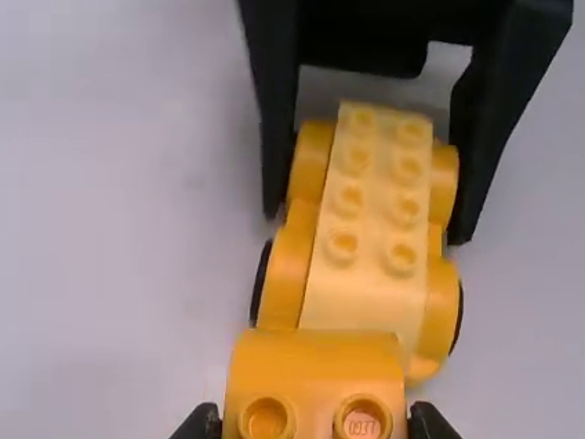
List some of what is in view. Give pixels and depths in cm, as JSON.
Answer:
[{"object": "block", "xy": [315, 432], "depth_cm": 8.8}]

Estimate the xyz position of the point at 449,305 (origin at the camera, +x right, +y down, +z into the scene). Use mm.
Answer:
(43, 23, 145)

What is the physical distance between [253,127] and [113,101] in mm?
59

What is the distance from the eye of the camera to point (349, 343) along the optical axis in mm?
102

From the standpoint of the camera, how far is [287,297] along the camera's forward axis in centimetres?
14.3

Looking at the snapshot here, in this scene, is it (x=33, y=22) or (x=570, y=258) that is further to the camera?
(x=33, y=22)

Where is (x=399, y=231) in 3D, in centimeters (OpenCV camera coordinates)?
(3.0, 0.3, 15.1)

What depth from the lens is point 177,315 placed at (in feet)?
0.571

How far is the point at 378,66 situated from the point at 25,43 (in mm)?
157

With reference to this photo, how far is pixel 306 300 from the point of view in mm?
139

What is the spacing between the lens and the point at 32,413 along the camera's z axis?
154 mm

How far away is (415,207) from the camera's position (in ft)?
0.510

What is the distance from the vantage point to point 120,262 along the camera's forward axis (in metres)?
0.184

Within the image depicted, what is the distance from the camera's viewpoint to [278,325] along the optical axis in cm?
14.6

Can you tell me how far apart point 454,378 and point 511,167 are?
0.324 ft

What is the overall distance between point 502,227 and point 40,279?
167 millimetres

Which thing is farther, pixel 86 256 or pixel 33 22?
pixel 33 22

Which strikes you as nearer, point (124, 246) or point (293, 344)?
point (293, 344)
